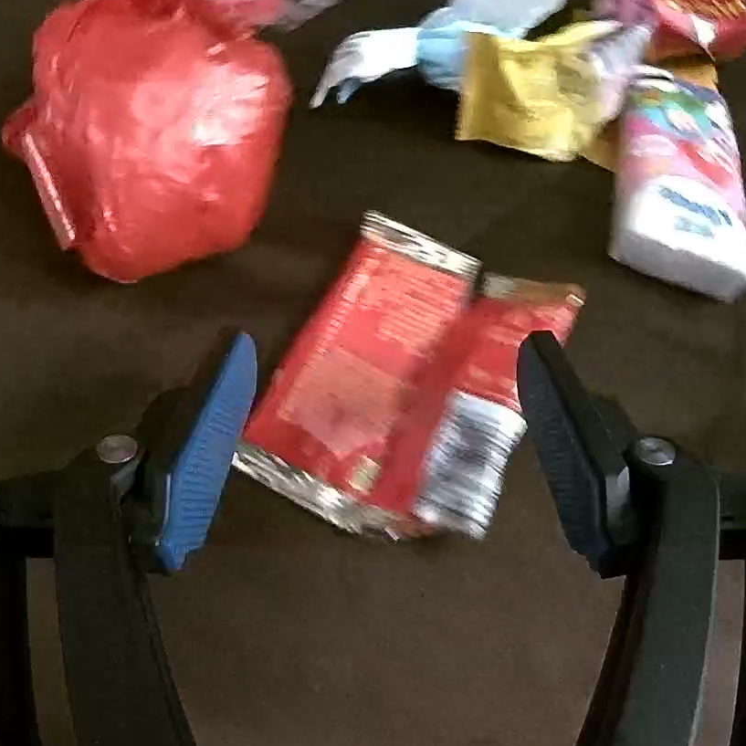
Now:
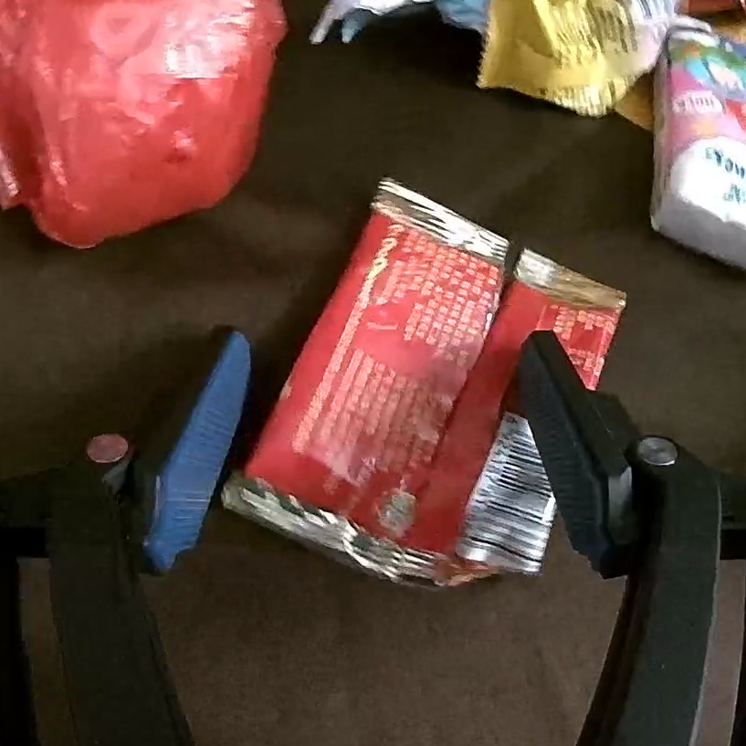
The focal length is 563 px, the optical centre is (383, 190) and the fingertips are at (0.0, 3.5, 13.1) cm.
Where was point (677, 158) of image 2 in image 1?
[632, 196]
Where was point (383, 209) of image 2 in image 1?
[367, 234]
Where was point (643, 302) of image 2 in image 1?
[601, 320]
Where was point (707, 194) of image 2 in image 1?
[658, 226]
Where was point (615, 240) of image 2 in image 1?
[576, 268]
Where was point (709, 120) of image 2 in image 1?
[664, 161]
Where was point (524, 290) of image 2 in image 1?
[489, 301]
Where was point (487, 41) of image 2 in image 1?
[464, 101]
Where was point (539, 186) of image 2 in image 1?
[509, 223]
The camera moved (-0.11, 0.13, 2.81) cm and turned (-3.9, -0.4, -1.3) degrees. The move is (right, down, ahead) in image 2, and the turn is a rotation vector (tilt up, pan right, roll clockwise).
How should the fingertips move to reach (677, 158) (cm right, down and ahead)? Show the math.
Match in image 1: (632, 196)
Lens distortion: too large to triangulate
Depth by eye ≈ 15.8 cm
Right of the camera ≈ 9.1 cm
Down from the camera ≈ -1.0 cm
From the fingertips = (right, down, depth) − fingertips = (9.1, -1.0, 15.8) − (0.0, 3.5, 13.1) = (9.1, -4.5, 2.7) cm
Between the fingers? no
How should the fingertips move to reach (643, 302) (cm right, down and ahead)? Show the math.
Match in image 1: (601, 320)
Lens distortion: too large to triangulate
Depth by eye ≈ 14.7 cm
Right of the camera ≈ 7.5 cm
Down from the camera ≈ 3.2 cm
From the fingertips = (right, down, depth) − fingertips = (7.5, 3.2, 14.7) − (0.0, 3.5, 13.1) = (7.5, -0.3, 1.6) cm
Between the fingers? no
